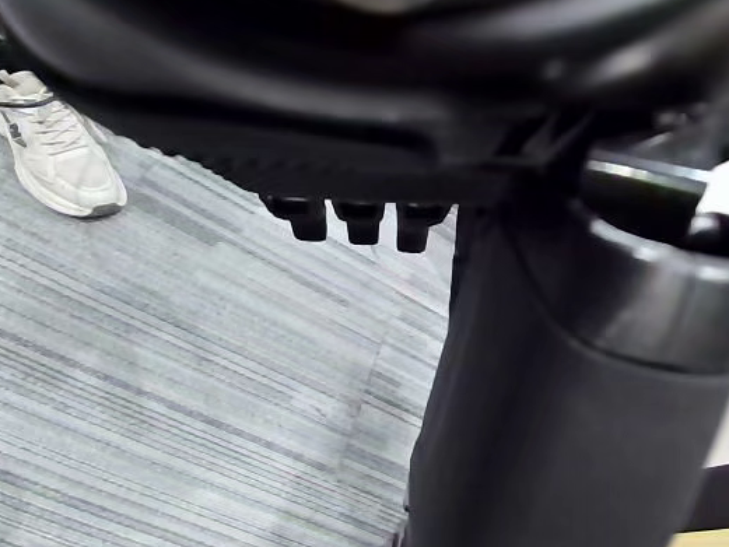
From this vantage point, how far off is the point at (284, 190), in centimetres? 7.5 cm
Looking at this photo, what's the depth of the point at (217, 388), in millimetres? 655 mm
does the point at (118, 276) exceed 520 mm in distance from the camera yes
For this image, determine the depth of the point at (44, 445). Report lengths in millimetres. 546 mm
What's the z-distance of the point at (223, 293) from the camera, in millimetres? 737 mm
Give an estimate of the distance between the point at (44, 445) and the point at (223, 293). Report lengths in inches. 12.0 in
